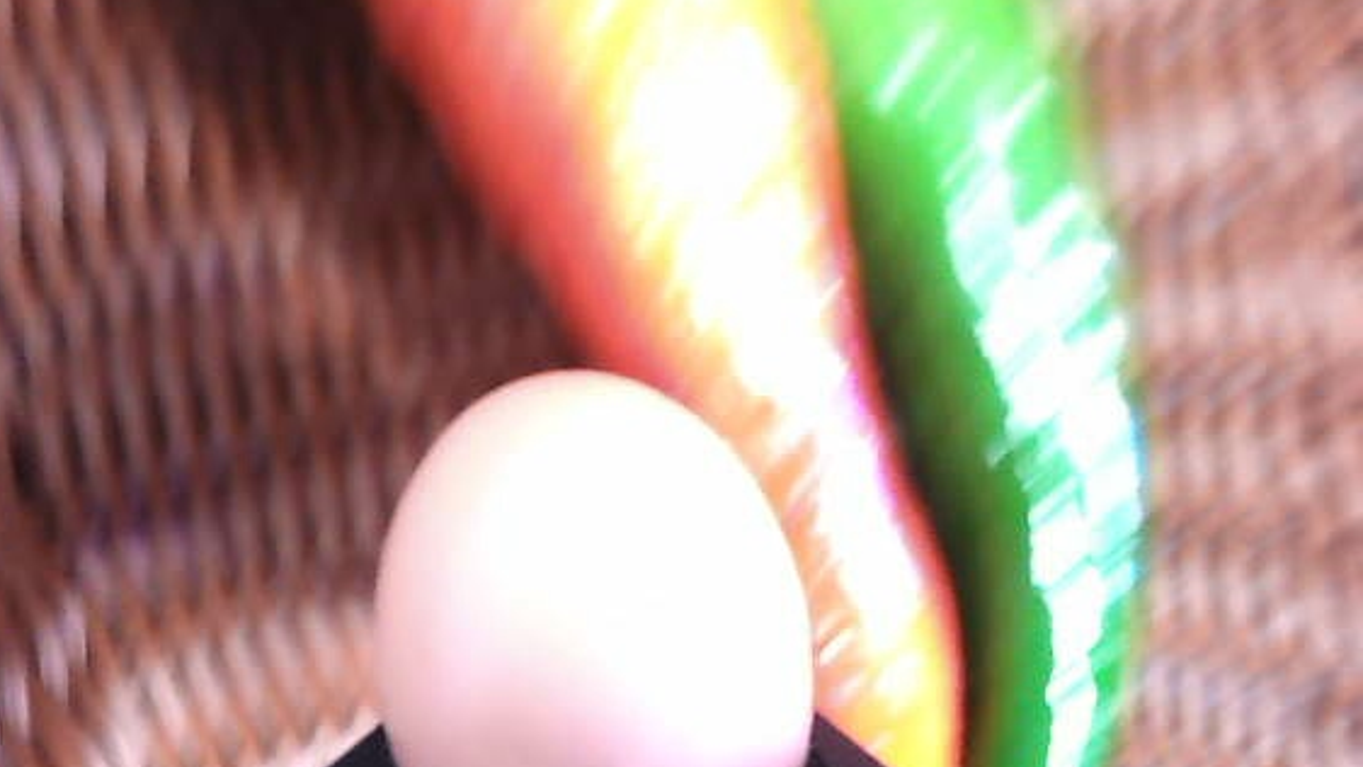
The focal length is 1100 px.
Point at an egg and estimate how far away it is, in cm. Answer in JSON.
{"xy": [595, 649], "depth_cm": 8.5}
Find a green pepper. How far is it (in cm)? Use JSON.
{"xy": [983, 236], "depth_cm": 13.0}
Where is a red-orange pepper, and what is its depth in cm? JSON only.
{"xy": [612, 61], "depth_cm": 10.8}
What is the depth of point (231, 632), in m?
0.148
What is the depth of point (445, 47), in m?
0.108
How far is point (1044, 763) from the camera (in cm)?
15.3
